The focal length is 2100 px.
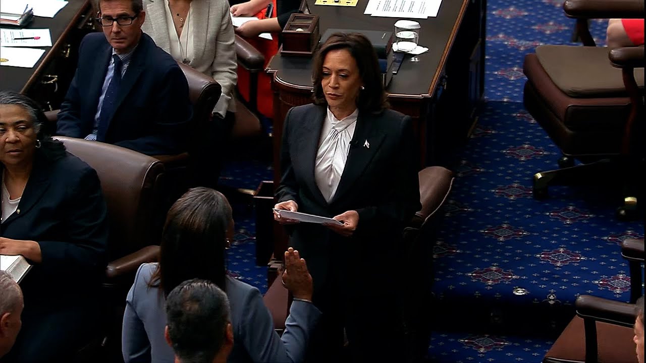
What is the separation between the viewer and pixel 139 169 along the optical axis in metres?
7.10

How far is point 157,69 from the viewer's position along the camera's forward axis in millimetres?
8305

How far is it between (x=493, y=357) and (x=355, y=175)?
1.81 metres

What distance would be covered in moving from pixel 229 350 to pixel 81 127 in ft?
13.3

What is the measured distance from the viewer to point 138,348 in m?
5.32

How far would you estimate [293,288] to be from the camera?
5.49m

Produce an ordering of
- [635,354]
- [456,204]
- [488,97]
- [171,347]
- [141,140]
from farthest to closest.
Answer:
1. [488,97]
2. [456,204]
3. [141,140]
4. [635,354]
5. [171,347]

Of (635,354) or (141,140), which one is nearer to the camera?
(635,354)

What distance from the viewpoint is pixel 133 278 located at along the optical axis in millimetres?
6957

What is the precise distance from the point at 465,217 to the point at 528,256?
0.75 metres

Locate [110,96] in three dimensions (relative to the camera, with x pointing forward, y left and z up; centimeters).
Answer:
(837, 85, 34)

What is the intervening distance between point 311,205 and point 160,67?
186 centimetres

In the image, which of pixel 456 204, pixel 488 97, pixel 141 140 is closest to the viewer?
pixel 141 140

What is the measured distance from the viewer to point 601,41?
1443 centimetres

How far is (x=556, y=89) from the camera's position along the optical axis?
9.84 meters

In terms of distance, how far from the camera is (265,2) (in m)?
11.1

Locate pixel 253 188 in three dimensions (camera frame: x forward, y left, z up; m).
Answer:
(10.49, 0.35, -0.04)

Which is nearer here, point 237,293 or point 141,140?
point 237,293

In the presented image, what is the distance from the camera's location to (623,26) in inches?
415

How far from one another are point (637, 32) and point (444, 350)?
2.86 metres

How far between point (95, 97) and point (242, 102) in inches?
74.9

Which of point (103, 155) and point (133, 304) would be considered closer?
point (133, 304)

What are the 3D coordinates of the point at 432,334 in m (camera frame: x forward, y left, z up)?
(8.45, -0.44, -0.62)
